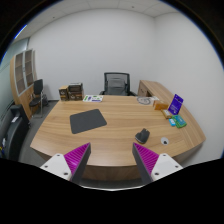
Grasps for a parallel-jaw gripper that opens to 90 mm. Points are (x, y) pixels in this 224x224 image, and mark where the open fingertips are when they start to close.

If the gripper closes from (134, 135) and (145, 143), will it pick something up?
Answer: No

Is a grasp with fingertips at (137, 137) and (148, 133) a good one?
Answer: No

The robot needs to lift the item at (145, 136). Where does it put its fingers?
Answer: [[138, 131], [148, 139]]

